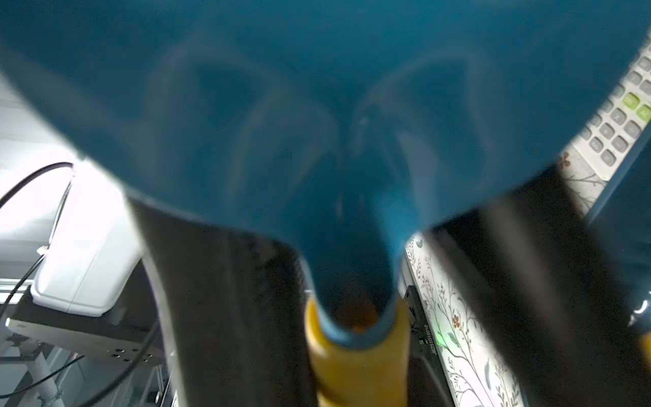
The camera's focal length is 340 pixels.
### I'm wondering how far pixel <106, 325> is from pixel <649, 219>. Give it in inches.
15.4 inches

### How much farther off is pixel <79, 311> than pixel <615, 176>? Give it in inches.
6.0 inches

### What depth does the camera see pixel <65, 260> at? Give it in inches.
10.7 inches

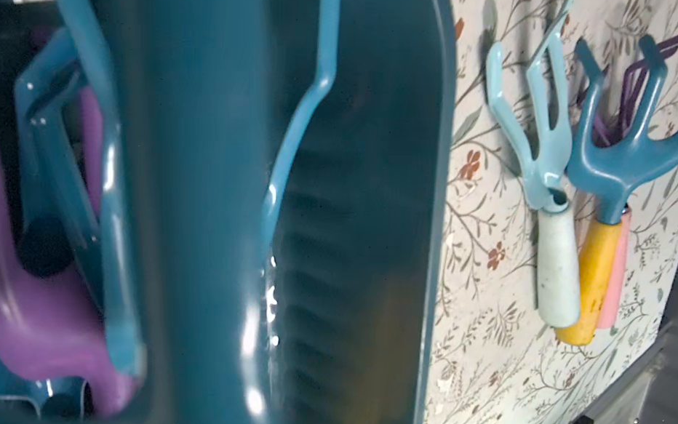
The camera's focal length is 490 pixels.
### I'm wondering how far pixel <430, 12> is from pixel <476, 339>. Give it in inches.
10.3 inches

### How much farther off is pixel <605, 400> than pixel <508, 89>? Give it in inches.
12.5 inches

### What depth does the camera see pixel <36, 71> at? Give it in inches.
4.0 inches

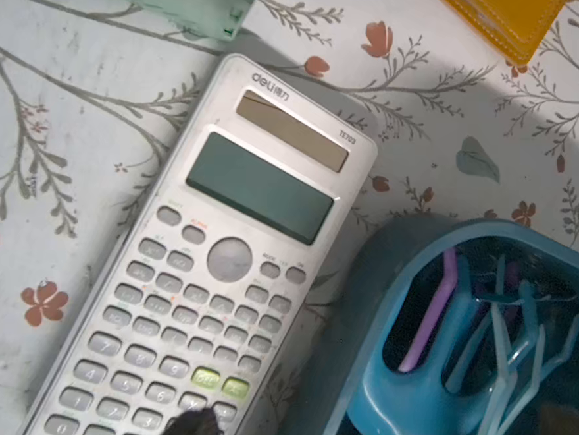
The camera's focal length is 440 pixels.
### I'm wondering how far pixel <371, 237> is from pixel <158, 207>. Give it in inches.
3.8 inches

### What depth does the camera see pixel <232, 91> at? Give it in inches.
7.1 inches

